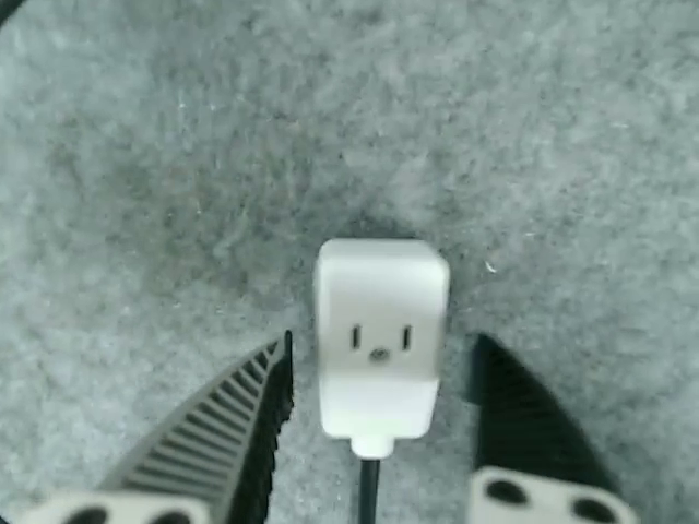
What's the as-the-crow-flies distance from the outlet socket at (381, 329) to the spot at (275, 336)? Answer in centimeters.
approx. 4.5 cm
What's the as-the-crow-flies distance from the spot at (199, 262) to the spot at (399, 141)? Answer in centimeters.
approx. 6.4 cm
What's the as-the-crow-flies distance from the spot at (35, 32) to the spot at (329, 370)? Answer in centimeters.
approx. 11.2 cm
What's the as-the-crow-flies distance from the spot at (445, 285) to the spot at (606, 38)? Answer in centimeters.
approx. 6.6 cm
